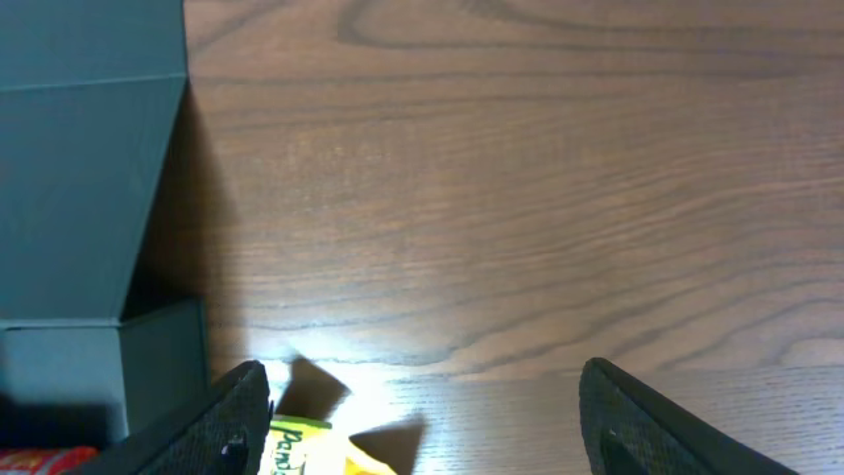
Work out how the tool tip must move in its own frame to touch the yellow packet at pixel (306, 450).
A) right 3.1 inches, down 7.5 inches, forward 5.4 inches B) right 3.1 inches, up 7.5 inches, forward 5.4 inches C) left 3.1 inches, up 7.5 inches, forward 5.4 inches D) left 3.1 inches, down 7.5 inches, forward 5.4 inches
D) left 3.1 inches, down 7.5 inches, forward 5.4 inches
